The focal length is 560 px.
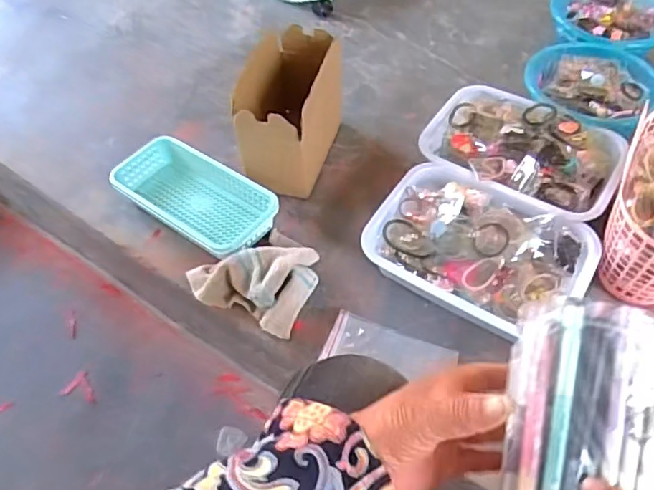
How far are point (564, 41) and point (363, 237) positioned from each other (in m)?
0.65

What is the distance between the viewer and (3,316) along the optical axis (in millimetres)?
1003

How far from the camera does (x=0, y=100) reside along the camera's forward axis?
1079mm

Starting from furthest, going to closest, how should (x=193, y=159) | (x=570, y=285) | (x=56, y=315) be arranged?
(x=56, y=315)
(x=193, y=159)
(x=570, y=285)

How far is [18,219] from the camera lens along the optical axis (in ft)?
3.55

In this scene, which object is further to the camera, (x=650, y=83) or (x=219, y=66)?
(x=219, y=66)

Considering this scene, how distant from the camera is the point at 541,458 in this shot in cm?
33.0

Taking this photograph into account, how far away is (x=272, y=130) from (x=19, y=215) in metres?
0.60

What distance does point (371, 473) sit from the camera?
342 millimetres

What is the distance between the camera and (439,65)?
3.660 ft

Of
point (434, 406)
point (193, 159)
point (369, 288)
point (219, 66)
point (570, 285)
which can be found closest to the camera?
point (434, 406)

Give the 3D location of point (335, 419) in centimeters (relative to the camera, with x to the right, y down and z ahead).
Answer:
(0.6, 11.0, 35.5)

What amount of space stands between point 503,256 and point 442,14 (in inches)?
27.41

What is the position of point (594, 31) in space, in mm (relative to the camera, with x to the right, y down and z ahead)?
(499, -398, 1051)

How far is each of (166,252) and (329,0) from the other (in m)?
0.68

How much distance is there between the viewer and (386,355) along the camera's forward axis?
2.457 feet

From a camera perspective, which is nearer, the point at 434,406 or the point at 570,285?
the point at 434,406

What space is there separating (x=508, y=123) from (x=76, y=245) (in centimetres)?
76.5

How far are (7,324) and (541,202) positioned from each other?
0.92 m

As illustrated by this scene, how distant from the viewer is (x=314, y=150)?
89.1 cm

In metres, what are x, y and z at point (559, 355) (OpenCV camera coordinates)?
(0.139, 0.066, 0.337)

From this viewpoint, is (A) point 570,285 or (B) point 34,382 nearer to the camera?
(A) point 570,285

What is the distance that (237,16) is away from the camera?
1.24 meters
